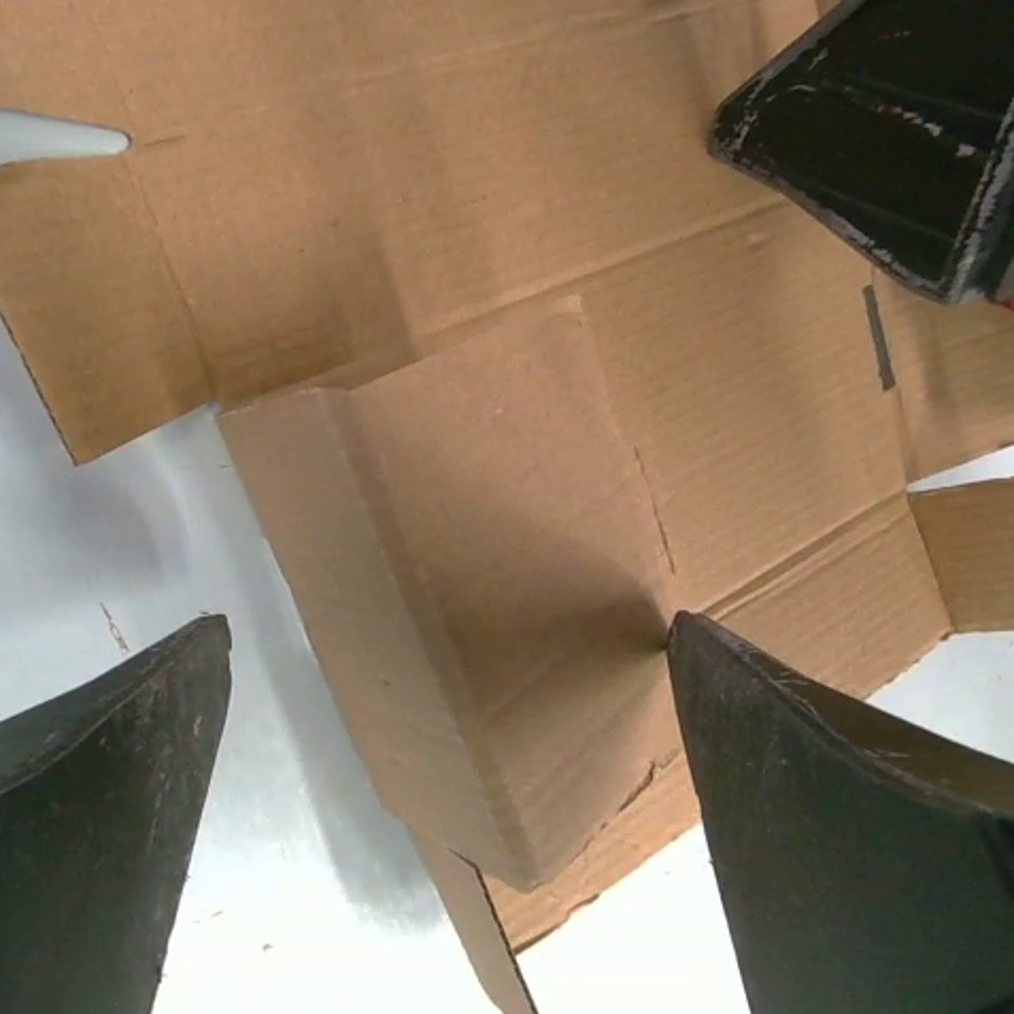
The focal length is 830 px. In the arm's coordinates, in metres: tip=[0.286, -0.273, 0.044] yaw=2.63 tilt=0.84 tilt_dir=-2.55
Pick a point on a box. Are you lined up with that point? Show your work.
Box: at (455, 205)
Going straight down, the gripper lands at: (445, 625)
Gap right in the picture ≈ 0.018 m
Gap up in the picture ≈ 0.081 m
Picture right, in the arm's axes = (cos(yaw), sin(yaw)) = (cos(2.63), sin(2.63)) = (-0.872, 0.490)
Picture up, in the arm's axes = (-sin(yaw), cos(yaw)) = (-0.490, -0.872)
Move = gap right * picture right + gap up * picture up = 0.018 * (-0.872, 0.490) + 0.081 * (-0.490, -0.872) = (-0.055, -0.062) m
Target = tip + move = (0.286, -0.273) + (-0.055, -0.062) = (0.231, -0.335) m
Length of the move = sqrt((-0.055)^2 + (-0.062)^2) = 0.083 m
Lined up (within 0.02 m)? 0.083 >= 0.02, so no
